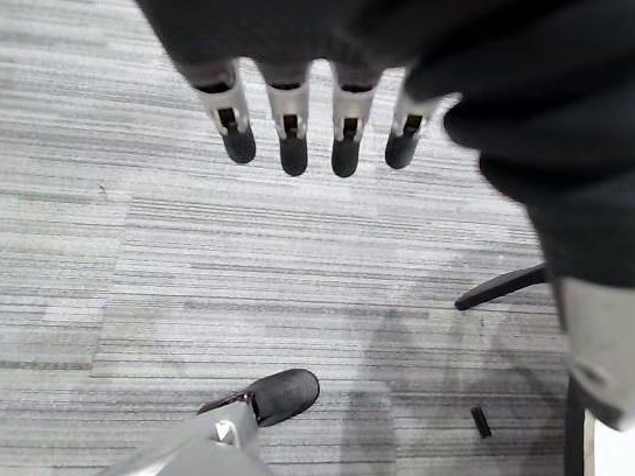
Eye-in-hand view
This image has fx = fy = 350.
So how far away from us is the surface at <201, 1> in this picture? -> Around 6.7 cm
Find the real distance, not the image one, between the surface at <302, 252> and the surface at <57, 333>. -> Around 39.4 cm
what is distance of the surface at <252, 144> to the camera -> Around 16.2 cm
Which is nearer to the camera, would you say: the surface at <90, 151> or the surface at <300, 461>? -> The surface at <300, 461>
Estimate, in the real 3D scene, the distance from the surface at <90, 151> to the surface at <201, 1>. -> Around 69.4 cm
